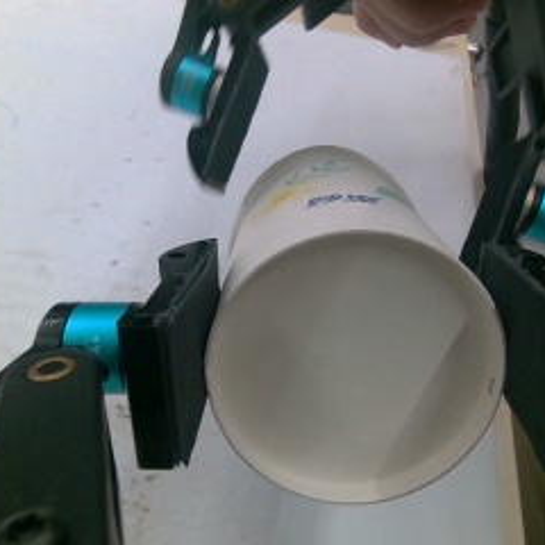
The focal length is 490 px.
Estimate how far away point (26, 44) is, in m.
0.374
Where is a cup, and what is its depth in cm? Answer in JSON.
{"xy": [355, 344], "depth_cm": 8.4}
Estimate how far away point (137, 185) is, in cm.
29.5
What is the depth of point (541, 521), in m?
0.299
